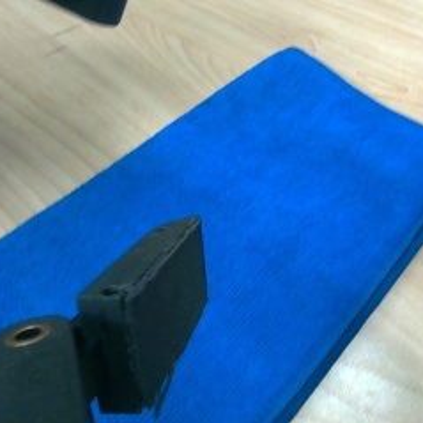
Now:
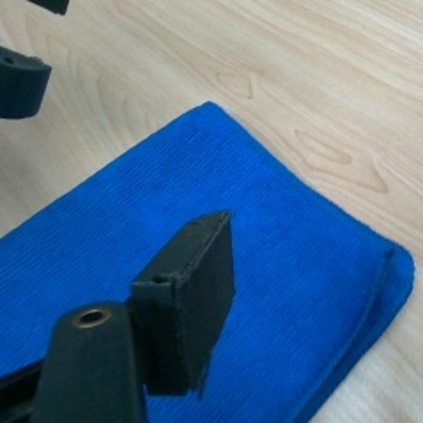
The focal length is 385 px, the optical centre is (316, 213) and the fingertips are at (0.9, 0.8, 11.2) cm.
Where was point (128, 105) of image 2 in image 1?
[212, 60]
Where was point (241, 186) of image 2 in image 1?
[325, 106]
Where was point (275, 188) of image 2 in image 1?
[354, 105]
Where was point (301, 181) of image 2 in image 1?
[374, 100]
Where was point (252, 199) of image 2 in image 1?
[336, 115]
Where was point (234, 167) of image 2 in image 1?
[318, 92]
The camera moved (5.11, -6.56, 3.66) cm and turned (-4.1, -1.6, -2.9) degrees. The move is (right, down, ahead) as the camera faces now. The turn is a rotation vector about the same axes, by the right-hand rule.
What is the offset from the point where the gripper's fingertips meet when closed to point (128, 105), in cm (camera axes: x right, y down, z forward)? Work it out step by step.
Match in image 1: (212, 60)
Lens distortion: small
Corrected for the turn = (212, 60) rotated by (4.1, 1.6, 2.9) degrees = (229, 23)
Parallax in x = 229 − 128 = 101 px
Pixels from centre = 229 − 316 = -87 px
Depth = (focal length × move right − pixels from centre × move ahead) ÷ parallax = (385 × 5.11 − (-87) × 3.66) ÷ 101 = (1967.35 − (-318.42)) ÷ 101 = 2285.77 ÷ 101 = 22.6 cm
Right of the camera = (x − centre x) × depth ÷ focal length = (128 − 316) × 22.6 ÷ 385 = -11.0 cm
Down from the camera = (y − centre y) × depth ÷ focal length = (105 − 213) × 22.6 ÷ 385 = -6.3 cm
From the fingertips = (right, down, depth) − fingertips = (-11.0, -6.3, 22.6) − (0.9, 0.8, 11.2) = (-11.9, -7.1, 11.4) cm
Is that point where the fingertips would close? no
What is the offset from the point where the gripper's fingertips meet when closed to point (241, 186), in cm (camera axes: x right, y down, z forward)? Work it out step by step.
Match in image 1: (325, 106)
Lens distortion: small
Corrected for the turn = (325, 106) rotated by (4.1, 1.6, 2.9) degrees = (342, 76)
Parallax in y = 76 − 186 = -110 px
Pixels from centre = 76 − 213 = -137 px
Depth = (focal length × move down − pixels from centre × move ahead) ÷ parallax = (385 × (-6.56) − (-137) × 3.66) ÷ (-110) = (-2525.6 − (-501.42)) ÷ (-110) = -2024.18 ÷ (-110) = 18.4 cm
Right of the camera = (x − centre x) × depth ÷ focal length = (241 − 316) × 18.4 ÷ 385 = -3.6 cm
Down from the camera = (y − centre y) × depth ÷ focal length = (186 − 213) × 18.4 ÷ 385 = -1.3 cm
From the fingertips = (right, down, depth) − fingertips = (-3.6, -1.3, 18.4) − (0.9, 0.8, 11.2) = (-4.5, -2.1, 7.2) cm
Is that point where the fingertips would close? no
